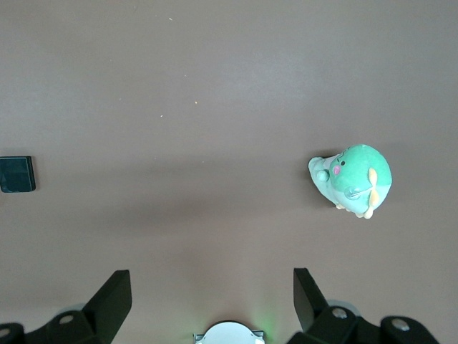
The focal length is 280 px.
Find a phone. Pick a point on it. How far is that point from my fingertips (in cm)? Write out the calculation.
Where the fingertips would meet: at (212, 274), depth ~ 16.4 cm
Phone: at (17, 175), depth ~ 63.0 cm
Forward = object depth - fingertip depth = 63.0 - 16.4 = 46.6 cm
Right of the fingertips ~ -47.9 cm
Down from the fingertips ~ -5.5 cm
Distance = sqrt(forward**2 + right**2 + down**2) = sqrt(46.6**2 + (-47.9)**2 + (-5.5)**2) = 67.1 cm
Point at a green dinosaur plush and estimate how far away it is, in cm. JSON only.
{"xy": [354, 179], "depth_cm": 47.1}
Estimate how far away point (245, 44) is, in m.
0.589
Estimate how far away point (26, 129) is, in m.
0.630
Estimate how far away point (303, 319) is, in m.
0.128
